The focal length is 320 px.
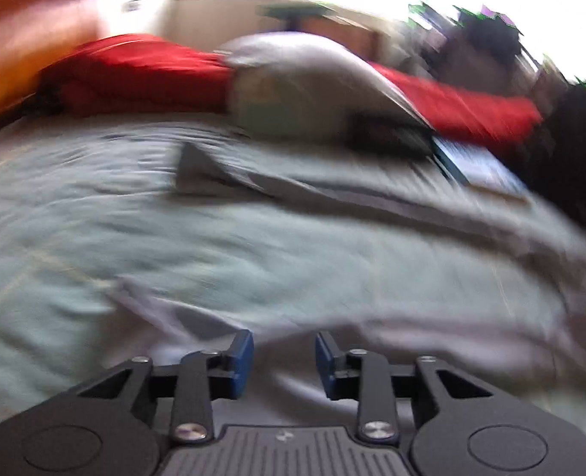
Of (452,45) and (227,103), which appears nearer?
(227,103)

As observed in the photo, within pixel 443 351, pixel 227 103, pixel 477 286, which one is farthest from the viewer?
pixel 227 103

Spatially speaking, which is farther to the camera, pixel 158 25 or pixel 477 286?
pixel 158 25

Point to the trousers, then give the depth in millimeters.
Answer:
(211, 317), 220 millimeters

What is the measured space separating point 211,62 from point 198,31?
1.63 metres

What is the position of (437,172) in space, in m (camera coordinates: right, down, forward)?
(0.303, -0.142, 0.613)

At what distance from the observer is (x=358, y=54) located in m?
1.58

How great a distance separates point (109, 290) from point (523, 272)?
466mm

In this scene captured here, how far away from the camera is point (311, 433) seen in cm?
5.5

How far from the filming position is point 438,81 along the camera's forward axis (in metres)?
1.62

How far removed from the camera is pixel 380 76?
2.344ft

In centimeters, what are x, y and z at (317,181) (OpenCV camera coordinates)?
(3.1, -7.4, 41.1)

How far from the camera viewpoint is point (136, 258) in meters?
0.26

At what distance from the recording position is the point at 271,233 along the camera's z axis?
0.33 m

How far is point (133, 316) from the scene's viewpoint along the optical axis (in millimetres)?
210

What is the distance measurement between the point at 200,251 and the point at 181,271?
0.03 meters

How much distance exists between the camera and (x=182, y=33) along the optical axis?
199.2 centimetres

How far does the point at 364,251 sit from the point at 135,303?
0.23m
